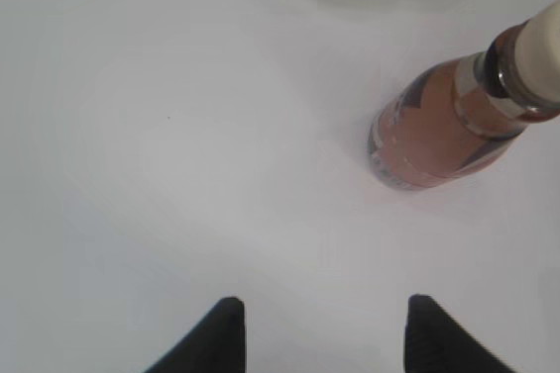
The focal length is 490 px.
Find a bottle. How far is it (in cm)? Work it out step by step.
Position in the image: (466, 110)
Opposite edges: (472, 54), (521, 132)
Size in the image = sqrt((521 - 472)^2 + (132 - 54)^2) = 92 px
Real size ≈ 3.7 cm
Distance = focal length * real size / size in the image = 490 * 3.7 / 92 = 19.7 cm
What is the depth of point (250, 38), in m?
0.298
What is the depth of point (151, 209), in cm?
27.7
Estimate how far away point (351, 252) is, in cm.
29.6
